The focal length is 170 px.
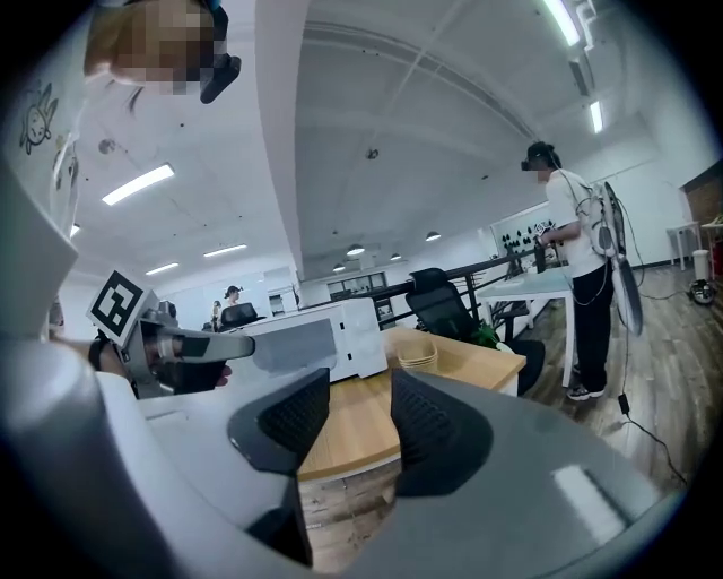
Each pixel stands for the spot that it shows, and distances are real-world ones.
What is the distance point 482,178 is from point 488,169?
315mm

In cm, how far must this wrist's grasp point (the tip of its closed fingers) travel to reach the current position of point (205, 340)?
15.4

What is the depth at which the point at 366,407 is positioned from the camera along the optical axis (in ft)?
1.215

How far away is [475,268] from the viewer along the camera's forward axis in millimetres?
1515

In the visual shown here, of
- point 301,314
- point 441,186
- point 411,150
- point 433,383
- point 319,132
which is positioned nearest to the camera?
point 433,383

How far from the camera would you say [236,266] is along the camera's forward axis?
449.8 centimetres

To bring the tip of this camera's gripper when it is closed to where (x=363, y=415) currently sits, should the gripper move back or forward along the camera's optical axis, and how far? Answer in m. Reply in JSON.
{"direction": "forward", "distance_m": 0.237}

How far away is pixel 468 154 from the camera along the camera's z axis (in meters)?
2.727

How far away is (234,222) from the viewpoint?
3332mm

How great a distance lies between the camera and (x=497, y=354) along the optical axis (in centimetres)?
40.8

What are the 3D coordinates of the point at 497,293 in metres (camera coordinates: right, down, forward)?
(1.133, 0.062, 1.195)

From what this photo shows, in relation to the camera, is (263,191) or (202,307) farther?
(202,307)

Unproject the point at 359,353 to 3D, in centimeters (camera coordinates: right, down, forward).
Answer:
(-0.2, 21.1, 51.4)

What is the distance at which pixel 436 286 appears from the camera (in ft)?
4.010

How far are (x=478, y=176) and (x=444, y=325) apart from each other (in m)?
4.581

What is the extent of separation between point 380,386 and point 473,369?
0.880ft

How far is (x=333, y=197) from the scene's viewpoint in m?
3.369

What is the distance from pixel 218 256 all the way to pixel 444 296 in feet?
18.208

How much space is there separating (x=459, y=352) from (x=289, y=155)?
1.607m

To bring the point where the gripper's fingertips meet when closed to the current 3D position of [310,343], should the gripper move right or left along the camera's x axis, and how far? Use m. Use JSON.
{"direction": "left", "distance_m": 0.222}

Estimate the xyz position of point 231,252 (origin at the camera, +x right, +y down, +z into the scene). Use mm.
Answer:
(-3697, -950, 4162)

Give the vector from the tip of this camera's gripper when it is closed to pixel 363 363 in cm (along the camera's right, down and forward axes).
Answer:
(1.5, 19.1, 40.5)

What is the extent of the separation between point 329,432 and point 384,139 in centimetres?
335.7

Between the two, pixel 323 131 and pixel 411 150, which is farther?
pixel 411 150

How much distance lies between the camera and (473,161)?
115.25 inches

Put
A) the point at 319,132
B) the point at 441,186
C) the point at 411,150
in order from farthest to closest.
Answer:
the point at 441,186 > the point at 411,150 > the point at 319,132

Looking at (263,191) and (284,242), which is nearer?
(263,191)
